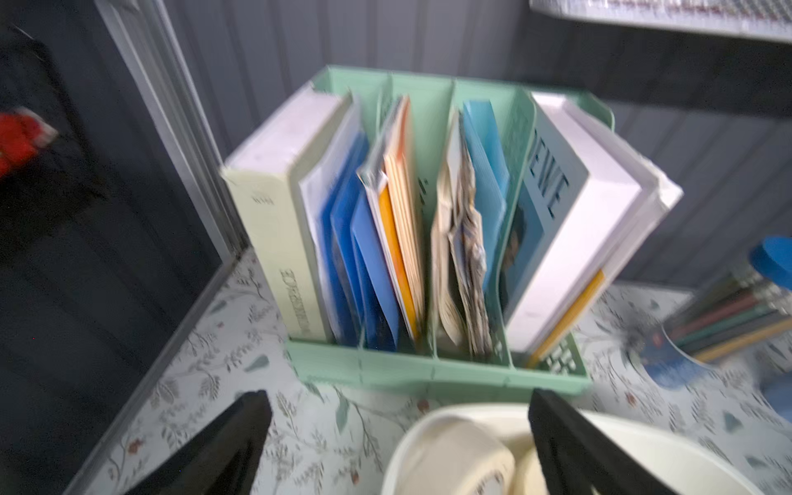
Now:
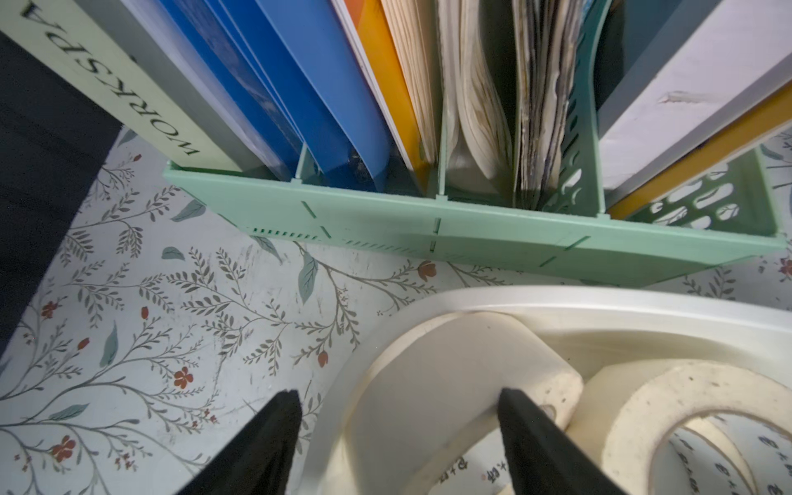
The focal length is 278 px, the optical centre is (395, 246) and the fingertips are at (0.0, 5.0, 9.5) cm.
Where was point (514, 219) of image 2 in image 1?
[472, 369]
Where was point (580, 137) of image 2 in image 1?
[497, 325]
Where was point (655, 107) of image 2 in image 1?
[523, 317]
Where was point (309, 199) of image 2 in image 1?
[364, 357]
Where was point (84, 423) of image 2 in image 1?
out of view
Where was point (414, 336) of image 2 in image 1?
[430, 441]
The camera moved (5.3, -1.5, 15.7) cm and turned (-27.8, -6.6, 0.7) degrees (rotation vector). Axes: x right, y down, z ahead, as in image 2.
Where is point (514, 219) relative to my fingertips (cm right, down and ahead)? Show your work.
In image 1: (472, 369)
Lens distortion: small, but non-square pixels can throw off triangulation
Depth ≈ 14.5 cm
Right of the camera = (x - centre x) × depth / focal length = (514 - 395) × 14.5 / 278 = 6.2 cm
Down from the camera = (y - centre y) × depth / focal length = (219 - 246) × 14.5 / 278 = -1.4 cm
Offset = (right, down, depth) - fingertips = (6.2, -1.4, 14.5) - (0.0, 5.0, 9.5) = (6.2, -6.4, 5.0) cm
Between the fingers? no
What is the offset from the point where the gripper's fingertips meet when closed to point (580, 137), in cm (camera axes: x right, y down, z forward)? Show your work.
In image 1: (497, 325)
Lens distortion: small, but non-square pixels can throw off triangulation
Depth ≈ 16.3 cm
Right of the camera ≈ 10.9 cm
Down from the camera ≈ -6.0 cm
Offset = (right, down, depth) - fingertips = (10.9, -6.0, 16.3) - (0.0, 5.0, 9.5) = (10.9, -11.0, 6.8) cm
Between the fingers? no
